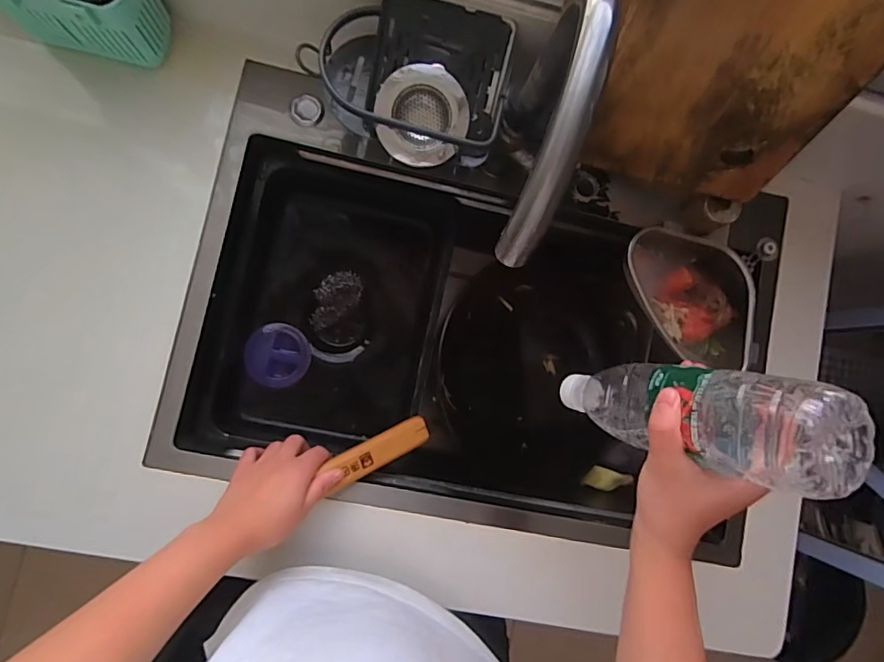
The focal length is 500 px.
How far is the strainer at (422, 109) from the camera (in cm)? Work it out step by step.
Opposite edges: (421, 63), (421, 167)
Actual size: about 10.0 cm
Size in the image = 167 - 63 = 104 px
Distance from the camera = focal length * actual size / size in the image = 500 * 10.0 / 104 = 48.1 cm
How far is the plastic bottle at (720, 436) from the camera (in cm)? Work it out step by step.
Opposite edges: (564, 378), (875, 456)
Actual size: about 23.1 cm
Size in the image = sqrt((875 - 564)^2 + (456 - 378)^2) = 321 px
Distance from the camera = focal length * actual size / size in the image = 500 * 23.1 / 321 = 36.0 cm
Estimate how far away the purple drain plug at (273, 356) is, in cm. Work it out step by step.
Opposite edges: (243, 355), (312, 355)
Actual size: about 9.0 cm
Size in the image = 312 - 243 = 69 px
Distance from the camera = focal length * actual size / size in the image = 500 * 9.0 / 69 = 65.2 cm
